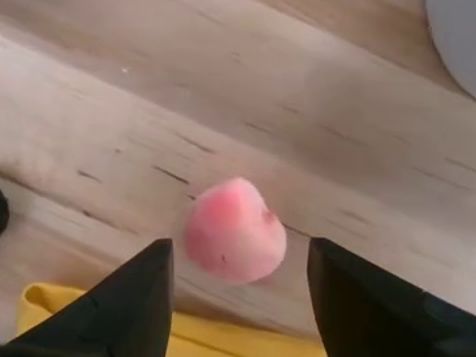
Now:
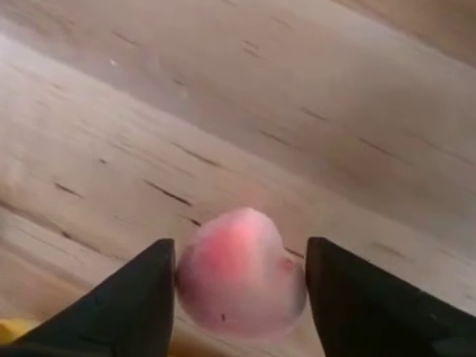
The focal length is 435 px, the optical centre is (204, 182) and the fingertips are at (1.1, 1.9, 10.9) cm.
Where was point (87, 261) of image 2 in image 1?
[104, 235]
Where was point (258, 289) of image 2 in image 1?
[250, 239]
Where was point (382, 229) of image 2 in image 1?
[344, 198]
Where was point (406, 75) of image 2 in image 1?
[354, 76]
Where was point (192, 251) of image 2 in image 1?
[196, 215]
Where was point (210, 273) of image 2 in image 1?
[212, 230]
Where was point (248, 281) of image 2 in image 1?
[242, 234]
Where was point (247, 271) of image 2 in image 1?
[241, 226]
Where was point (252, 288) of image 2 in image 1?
[246, 239]
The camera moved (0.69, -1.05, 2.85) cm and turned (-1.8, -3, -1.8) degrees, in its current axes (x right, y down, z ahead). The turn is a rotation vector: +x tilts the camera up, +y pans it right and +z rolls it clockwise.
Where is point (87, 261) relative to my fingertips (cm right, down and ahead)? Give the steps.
Same point in image 1: (104, 235)
Lens distortion: small
Without the rotation = (104, 235) rotated by (1.8, 3, 1.8) degrees = (127, 218)
Shift in y = 218 - 261 = -43 px
Pixels from centre = 218 - 182 = 36 px
Depth = (focal length * move down - pixels from centre * move ahead) / shift = (435 * (-1.05) - 36 * 2.85) / (-43) = (-456.75 - 102.6) / (-43) = -559.35 / (-43) = 13.0 cm
Right of the camera = (x - centre x) * depth / focal length = (87 - 204) * 13.0 / 435 = -3.5 cm
Down from the camera = (y - centre y) * depth / focal length = (261 - 182) * 13.0 / 435 = 2.4 cm
Offset = (right, down, depth) - fingertips = (-3.5, 2.4, 13.0) - (1.1, 1.9, 10.9) = (-4.6, 0.5, 2.1) cm
Would the fingertips close on that exact spot? no
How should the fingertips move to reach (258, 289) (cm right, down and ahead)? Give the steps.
Same point in image 1: (250, 239)
Lens distortion: small
Without the rotation = (250, 239) rotated by (1.8, 3, 1.8) degrees = (271, 227)
Shift in y = 227 - 289 = -62 px
Pixels from centre = 227 - 182 = 45 px
Depth = (focal length * move down - pixels from centre * move ahead) / shift = (435 * (-1.05) - 45 * 2.85) / (-62) = (-456.75 - 128.25) / (-62) = -585 / (-62) = 9.4 cm
Right of the camera = (x - centre x) * depth / focal length = (258 - 204) * 9.4 / 435 = 1.2 cm
Down from the camera = (y - centre y) * depth / focal length = (289 - 182) * 9.4 / 435 = 2.3 cm
Offset = (right, down, depth) - fingertips = (1.2, 2.3, 9.4) - (1.1, 1.9, 10.9) = (0.1, 0.4, -1.5) cm
Would the fingertips close on that exact spot? yes
